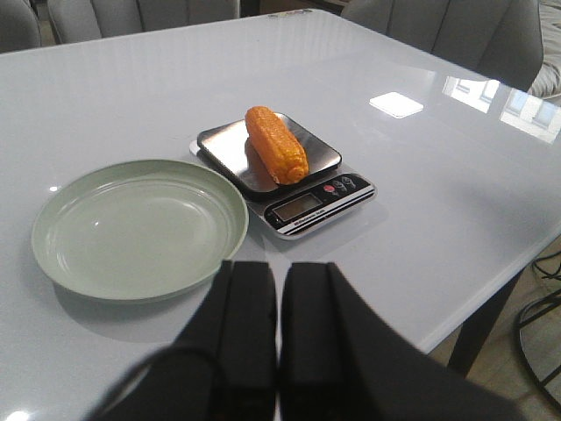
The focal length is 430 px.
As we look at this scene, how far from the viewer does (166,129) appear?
23.92 inches

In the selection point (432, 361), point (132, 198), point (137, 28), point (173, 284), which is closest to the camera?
point (432, 361)

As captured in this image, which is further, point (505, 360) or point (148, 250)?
point (505, 360)

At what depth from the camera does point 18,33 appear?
0.927m

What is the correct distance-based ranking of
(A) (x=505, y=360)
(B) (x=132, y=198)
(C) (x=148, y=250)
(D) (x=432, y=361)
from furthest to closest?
(A) (x=505, y=360)
(B) (x=132, y=198)
(C) (x=148, y=250)
(D) (x=432, y=361)

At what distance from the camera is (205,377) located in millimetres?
69

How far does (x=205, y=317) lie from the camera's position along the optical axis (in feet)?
0.283

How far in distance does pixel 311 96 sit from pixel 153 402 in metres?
0.696

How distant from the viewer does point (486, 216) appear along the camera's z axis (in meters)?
0.514

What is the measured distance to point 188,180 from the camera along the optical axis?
49.1cm

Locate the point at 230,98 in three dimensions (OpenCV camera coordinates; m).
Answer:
(-0.083, -0.150, 0.699)

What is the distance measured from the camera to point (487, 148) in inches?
25.23

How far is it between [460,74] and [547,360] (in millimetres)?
969

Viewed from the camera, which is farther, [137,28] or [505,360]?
[505,360]

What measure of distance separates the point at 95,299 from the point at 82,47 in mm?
628

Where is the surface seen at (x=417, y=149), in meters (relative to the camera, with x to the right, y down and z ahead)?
(0.197, -0.060, 0.622)

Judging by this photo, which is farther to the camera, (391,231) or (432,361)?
(391,231)

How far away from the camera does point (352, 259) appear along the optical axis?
1.445ft

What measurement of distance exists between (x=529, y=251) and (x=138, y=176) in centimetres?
44.0

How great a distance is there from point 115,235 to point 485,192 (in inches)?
17.50

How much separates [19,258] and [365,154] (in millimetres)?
425

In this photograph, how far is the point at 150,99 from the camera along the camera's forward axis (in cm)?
67.4

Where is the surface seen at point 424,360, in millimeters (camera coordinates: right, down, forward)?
(24, 28, 72)
